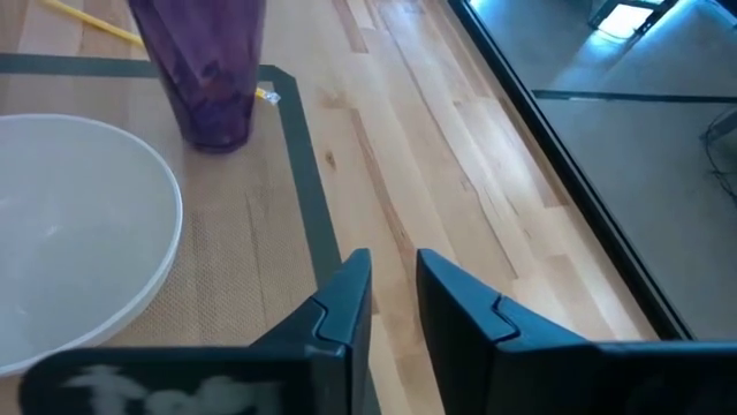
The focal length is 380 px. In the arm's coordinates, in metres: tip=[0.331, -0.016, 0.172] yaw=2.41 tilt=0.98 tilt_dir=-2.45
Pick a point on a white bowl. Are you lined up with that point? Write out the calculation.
White bowl: at (90, 196)
Where the gripper would land if lowered vertically: (322, 382)
Error right in the picture ≈ -0.172 m
Error up in the picture ≈ 0.101 m
Picture right, in the arm's axes = (cos(yaw), sin(yaw)) = (cos(2.41), sin(2.41)) = (-0.744, 0.668)
Picture up, in the arm's axes = (-sin(yaw), cos(yaw)) = (-0.668, -0.744)
Move = error right · picture right + error up · picture up = -0.172 · (-0.744, 0.668) + 0.101 · (-0.668, -0.744) = (0.060, -0.190) m
Target = tip + move = (0.331, -0.016) + (0.060, -0.190) = (0.391, -0.206) m
Length of the move = √(0.060² + (-0.190)²) = 0.199 m
Lined up (within 0.02 m)? 0.199 ≥ 0.02, so no
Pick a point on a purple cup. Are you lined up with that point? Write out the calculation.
Purple cup: at (203, 35)
Where the gripper would land if lowered vertically: (322, 382)
Error right in the picture ≈ -0.101 m
Error up in the picture ≈ 0.162 m
Picture right, in the arm's axes = (cos(yaw), sin(yaw)) = (cos(2.41), sin(2.41)) = (-0.744, 0.668)
Picture up, in the arm's axes = (-sin(yaw), cos(yaw)) = (-0.668, -0.744)
Move = error right · picture right + error up · picture up = -0.101 · (-0.744, 0.668) + 0.162 · (-0.668, -0.744) = (-0.033, -0.188) m
Target = tip + move = (0.331, -0.016) + (-0.033, -0.188) = (0.298, -0.204) m
Length of the move = √((-0.033)² + (-0.188)²) = 0.191 m
Lined up (within 0.02 m)? 0.191 ≥ 0.02, so no
